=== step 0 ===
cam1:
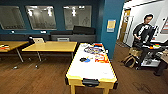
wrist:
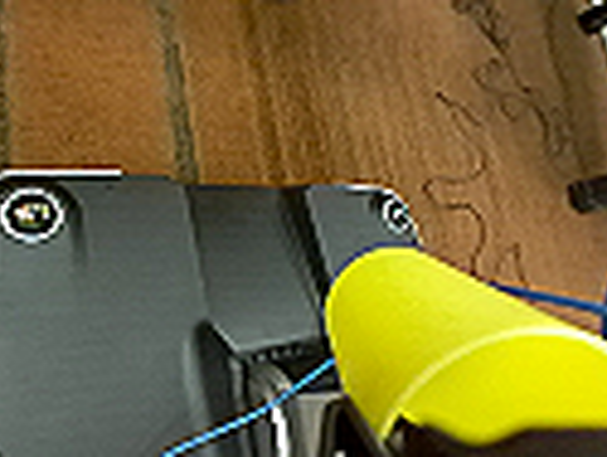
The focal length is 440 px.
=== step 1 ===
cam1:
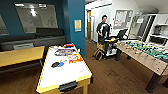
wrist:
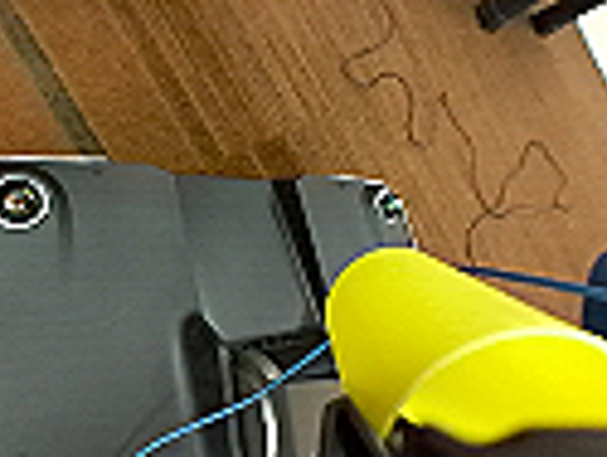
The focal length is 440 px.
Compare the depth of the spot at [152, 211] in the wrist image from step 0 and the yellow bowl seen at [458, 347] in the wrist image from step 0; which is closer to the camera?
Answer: The yellow bowl seen at [458, 347] in the wrist image from step 0
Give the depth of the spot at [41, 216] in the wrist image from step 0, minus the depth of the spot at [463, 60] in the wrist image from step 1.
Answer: -49.8 inches
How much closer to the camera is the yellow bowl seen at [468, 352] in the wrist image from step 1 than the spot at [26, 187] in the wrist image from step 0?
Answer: 12.2 inches
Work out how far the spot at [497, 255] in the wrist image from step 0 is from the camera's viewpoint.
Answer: 57.8 inches
